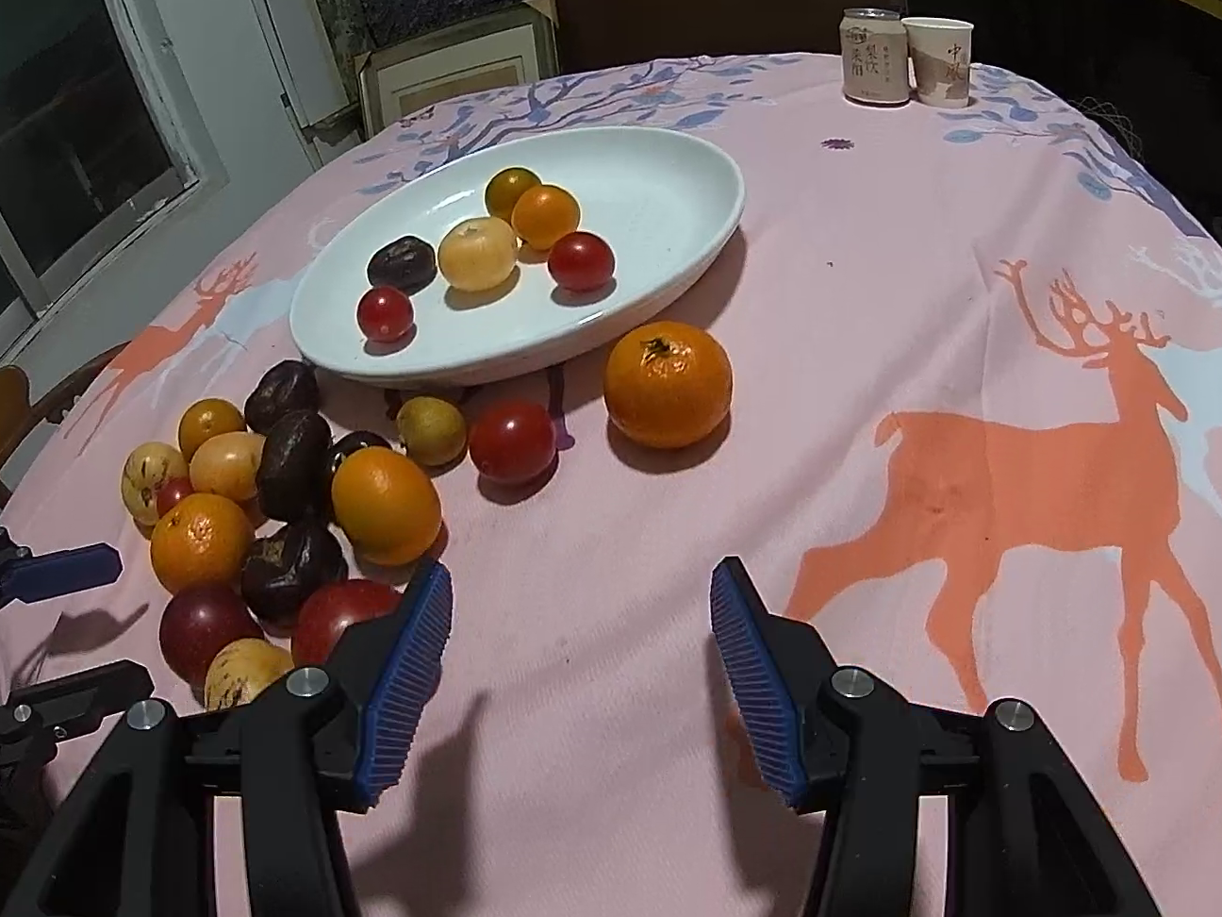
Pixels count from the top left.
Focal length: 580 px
If you subtract the horizontal image position of the lone orange at pixel (x=667, y=384) from that of the paper cup, measured from the left edge, is the result positive?

yes

If the paper cup were moved to exactly where the lone orange at pixel (x=667, y=384) is, would it look smaller in the photo?

no

After turning the printed photo 180 degrees, which side of the large orange at pixel (x=198, y=540) is the lone orange at pixel (x=667, y=384) on, right or left?

left

If the large orange at pixel (x=198, y=540) slides right in the image, does the sideways gap between it and the paper cup get smaller?

yes

